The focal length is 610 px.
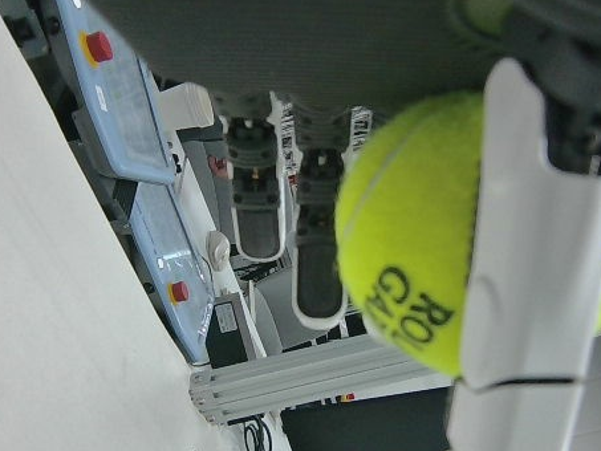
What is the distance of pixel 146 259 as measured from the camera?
84.5 centimetres

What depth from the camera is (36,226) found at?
1.510 feet

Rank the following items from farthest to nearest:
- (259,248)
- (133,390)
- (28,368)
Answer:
1. (133,390)
2. (28,368)
3. (259,248)

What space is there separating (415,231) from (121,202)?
656 millimetres

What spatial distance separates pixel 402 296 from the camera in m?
0.099

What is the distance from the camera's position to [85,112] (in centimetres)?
62.4

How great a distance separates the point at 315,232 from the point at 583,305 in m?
0.116

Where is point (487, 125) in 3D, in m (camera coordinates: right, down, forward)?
(0.024, -0.013, 0.080)

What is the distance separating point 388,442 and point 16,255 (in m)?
0.883

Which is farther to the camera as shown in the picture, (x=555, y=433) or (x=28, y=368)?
(x=28, y=368)

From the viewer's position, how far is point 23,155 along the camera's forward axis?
470 mm

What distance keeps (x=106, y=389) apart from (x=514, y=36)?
1.593 ft

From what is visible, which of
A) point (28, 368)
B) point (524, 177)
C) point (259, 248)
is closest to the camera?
point (524, 177)

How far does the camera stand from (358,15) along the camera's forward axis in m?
0.080

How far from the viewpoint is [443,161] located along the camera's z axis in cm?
9.1

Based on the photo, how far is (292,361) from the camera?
0.678 meters

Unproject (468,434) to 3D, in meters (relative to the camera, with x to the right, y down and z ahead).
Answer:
(0.025, 0.031, 0.088)

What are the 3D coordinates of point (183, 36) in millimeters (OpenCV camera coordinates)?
(-16, -26, 86)

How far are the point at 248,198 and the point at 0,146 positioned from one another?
1.032ft

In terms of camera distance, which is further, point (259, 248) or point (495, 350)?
point (259, 248)

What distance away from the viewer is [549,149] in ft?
0.240

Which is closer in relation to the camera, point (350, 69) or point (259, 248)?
point (350, 69)
